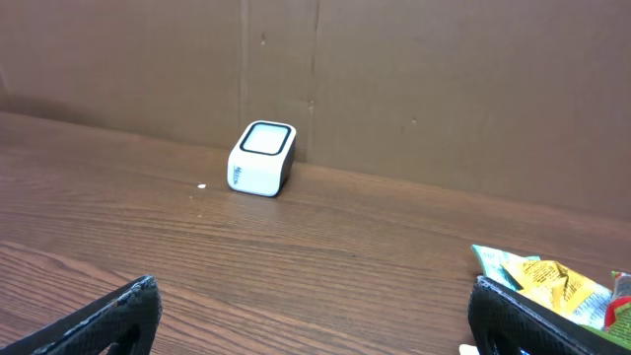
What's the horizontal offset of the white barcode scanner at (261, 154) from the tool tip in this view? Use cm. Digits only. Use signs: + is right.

-8.5

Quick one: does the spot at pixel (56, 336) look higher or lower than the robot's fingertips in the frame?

Lower.

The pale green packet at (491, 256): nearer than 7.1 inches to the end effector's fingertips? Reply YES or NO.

NO.

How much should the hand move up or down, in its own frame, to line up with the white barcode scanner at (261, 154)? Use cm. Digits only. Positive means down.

11.2

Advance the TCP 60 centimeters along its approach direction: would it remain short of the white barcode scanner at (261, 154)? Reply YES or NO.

NO.

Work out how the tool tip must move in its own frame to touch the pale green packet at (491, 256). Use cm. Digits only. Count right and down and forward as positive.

[20.1, 16.1, 21.9]

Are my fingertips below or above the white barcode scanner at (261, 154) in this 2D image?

Below.

